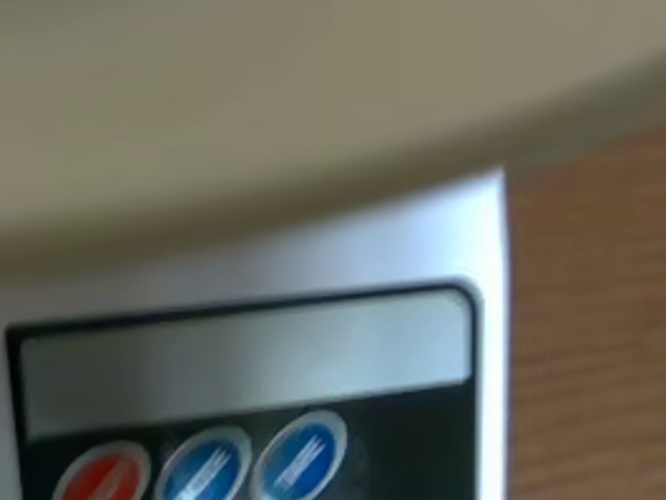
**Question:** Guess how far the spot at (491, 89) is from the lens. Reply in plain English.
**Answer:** Somewhere near 0.145 meters.

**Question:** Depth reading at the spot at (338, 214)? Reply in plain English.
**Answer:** It's 0.118 meters away.

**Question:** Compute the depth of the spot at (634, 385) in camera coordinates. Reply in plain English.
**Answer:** Looks like 0.163 meters.

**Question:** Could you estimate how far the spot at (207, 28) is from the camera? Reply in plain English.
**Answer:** I'd estimate 0.115 meters.

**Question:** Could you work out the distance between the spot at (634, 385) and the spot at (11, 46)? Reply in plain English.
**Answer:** Approximately 0.125 meters.

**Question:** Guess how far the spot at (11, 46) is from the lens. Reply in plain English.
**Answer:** Somewhere near 0.103 meters.

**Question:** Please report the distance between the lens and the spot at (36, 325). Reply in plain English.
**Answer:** It's about 0.099 meters away.

